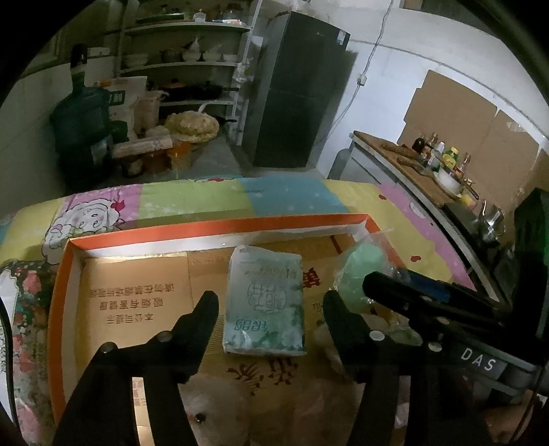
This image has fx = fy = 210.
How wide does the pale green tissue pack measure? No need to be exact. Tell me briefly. 5cm or so.
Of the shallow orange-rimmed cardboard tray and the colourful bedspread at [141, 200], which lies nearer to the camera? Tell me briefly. The shallow orange-rimmed cardboard tray.
